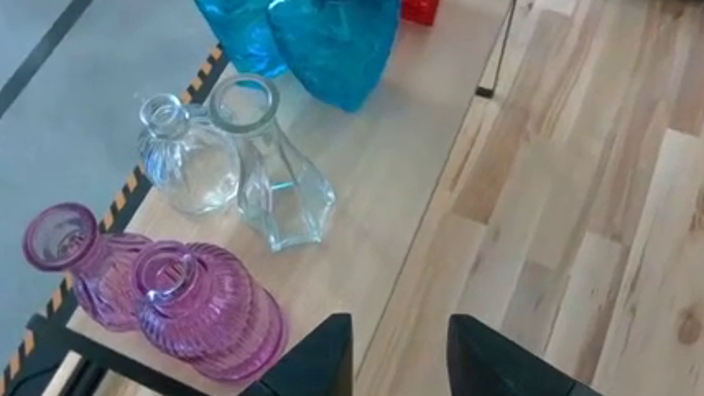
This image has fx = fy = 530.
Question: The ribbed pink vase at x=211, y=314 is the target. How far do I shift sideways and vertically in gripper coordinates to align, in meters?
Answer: Left: 0.081 meters, down: 0.062 meters.

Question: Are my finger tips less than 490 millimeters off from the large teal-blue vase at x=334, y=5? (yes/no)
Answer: Yes.

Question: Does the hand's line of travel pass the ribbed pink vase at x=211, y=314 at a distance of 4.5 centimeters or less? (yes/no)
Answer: No.

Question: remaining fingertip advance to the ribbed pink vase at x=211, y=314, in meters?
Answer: Roughly 0.131 meters.

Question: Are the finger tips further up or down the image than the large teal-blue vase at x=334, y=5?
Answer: Down.

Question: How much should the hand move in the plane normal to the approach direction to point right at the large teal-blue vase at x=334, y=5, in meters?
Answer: Left: 0.026 meters, up: 0.083 meters.

